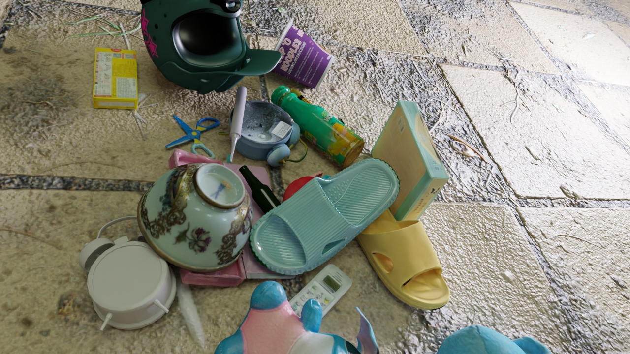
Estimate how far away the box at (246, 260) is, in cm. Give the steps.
Opposite edges: (219, 160), (219, 286)
True size ≈ 20.0 cm
Size in pixels = 286 - 160 = 126 px
Focal length ≈ 450 px
Distance = focal length × true size / size in pixels = 450 × 20.0 / 126 = 71.4 cm
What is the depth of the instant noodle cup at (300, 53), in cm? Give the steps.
Opposite edges: (277, 43), (329, 69)
True size ≈ 12.9 cm
Size in pixels = √((329 - 277)² + (69 - 43)²) = 58 px
Distance = focal length × true size / size in pixels = 450 × 12.9 / 58 = 100.1 cm
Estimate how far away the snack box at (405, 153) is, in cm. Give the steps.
Opposite edges: (399, 100), (417, 220)
True size ≈ 22.3 cm
Size in pixels = √((417 - 399)² + (220 - 100)²) = 121 px
Distance = focal length × true size / size in pixels = 450 × 22.3 / 121 = 82.9 cm
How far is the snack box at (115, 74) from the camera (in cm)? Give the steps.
Opposite edges: (115, 48), (115, 108)
True size ≈ 11.4 cm
Size in pixels = 108 - 48 = 60 px
Distance = focal length × true size / size in pixels = 450 × 11.4 / 60 = 85.5 cm
